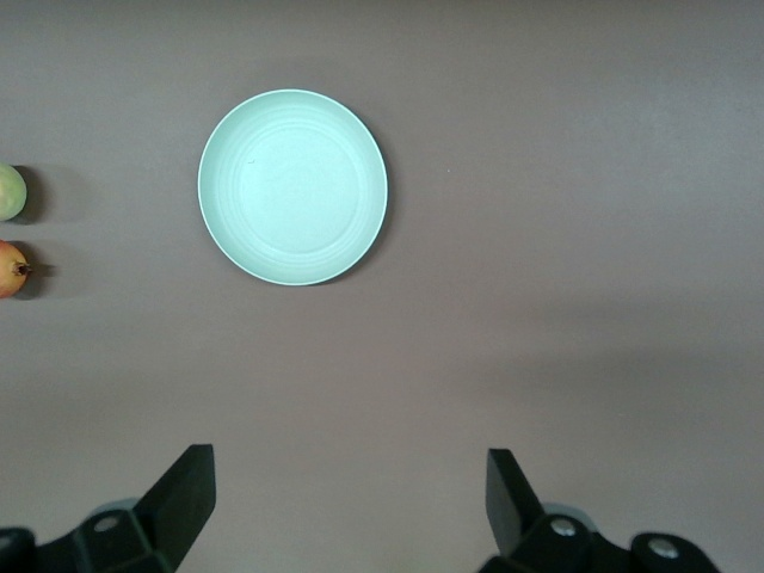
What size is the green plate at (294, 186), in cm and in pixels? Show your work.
Real size ≈ 23.1 cm
Edges: (293, 90), (293, 285)
Size in the image = 285 - 90 = 195 px
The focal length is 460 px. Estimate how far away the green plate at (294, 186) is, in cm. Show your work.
Distance = focal length × real size / size in the image = 460 × 23.1 / 195 = 54.5 cm
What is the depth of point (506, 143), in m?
0.544
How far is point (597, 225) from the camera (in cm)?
55.3
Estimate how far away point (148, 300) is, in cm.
60.6
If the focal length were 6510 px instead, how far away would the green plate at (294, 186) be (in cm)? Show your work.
Distance = focal length × real size / size in the image = 6510 × 23.1 / 195 = 771.2 cm
